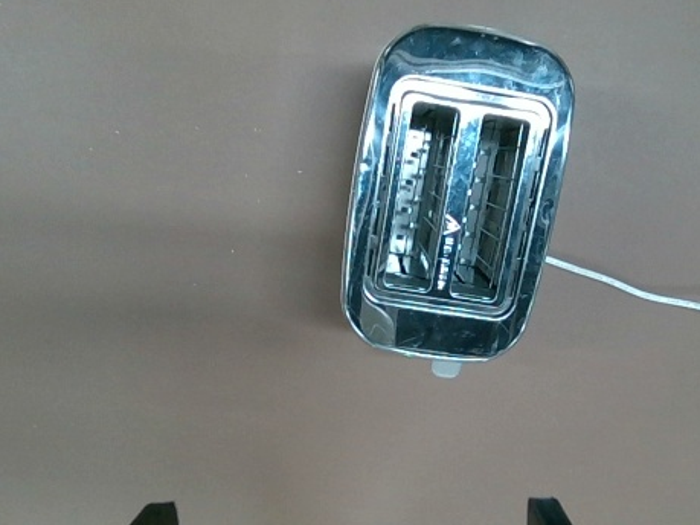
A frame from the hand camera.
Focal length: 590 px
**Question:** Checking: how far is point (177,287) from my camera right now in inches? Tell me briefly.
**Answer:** The range from the camera to point (177,287) is 25.5 inches.

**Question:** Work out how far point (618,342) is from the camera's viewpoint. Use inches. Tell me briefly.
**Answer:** The distance from the camera to point (618,342) is 25.1 inches.

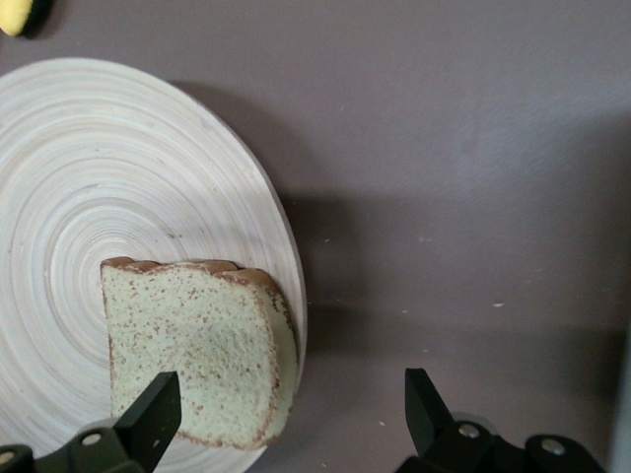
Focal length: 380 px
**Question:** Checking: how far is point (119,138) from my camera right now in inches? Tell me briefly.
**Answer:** The range from the camera to point (119,138) is 9.6 inches.

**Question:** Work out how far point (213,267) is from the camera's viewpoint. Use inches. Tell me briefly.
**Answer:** The distance from the camera to point (213,267) is 9.1 inches.

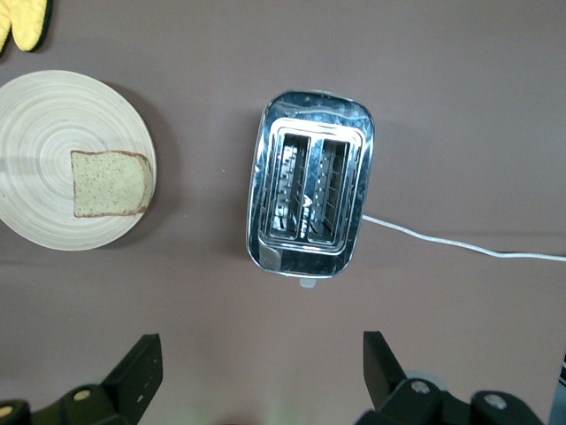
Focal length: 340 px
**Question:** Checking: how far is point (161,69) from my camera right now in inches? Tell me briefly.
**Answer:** The range from the camera to point (161,69) is 23.4 inches.

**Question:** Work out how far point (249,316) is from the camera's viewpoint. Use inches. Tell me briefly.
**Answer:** The distance from the camera to point (249,316) is 26.5 inches.

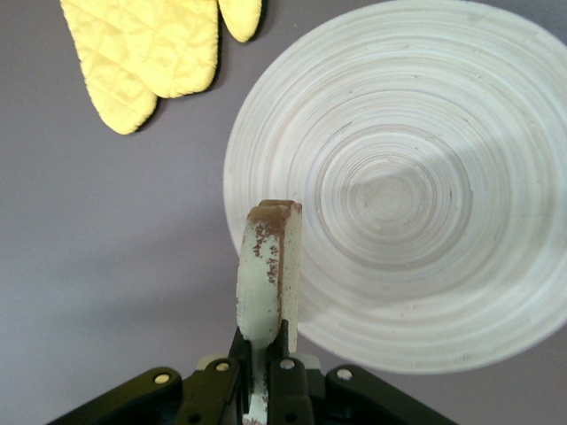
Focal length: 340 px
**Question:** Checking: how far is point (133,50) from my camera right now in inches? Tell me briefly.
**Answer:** The range from the camera to point (133,50) is 14.2 inches.

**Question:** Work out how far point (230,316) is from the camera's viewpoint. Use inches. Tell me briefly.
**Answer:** The distance from the camera to point (230,316) is 16.4 inches.

